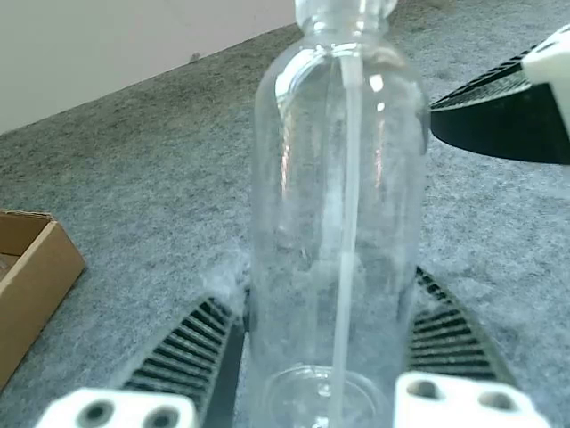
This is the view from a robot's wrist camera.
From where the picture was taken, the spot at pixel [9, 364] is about 20.8cm away.
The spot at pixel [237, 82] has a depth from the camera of 40.2cm.
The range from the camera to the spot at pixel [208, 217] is 27.4cm.
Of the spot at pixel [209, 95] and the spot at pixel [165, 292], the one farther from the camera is the spot at pixel [209, 95].
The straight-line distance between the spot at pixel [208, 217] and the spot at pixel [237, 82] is 18.4cm.
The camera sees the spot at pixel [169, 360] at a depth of 9.1cm.
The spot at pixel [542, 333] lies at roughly 19.2cm from the camera.
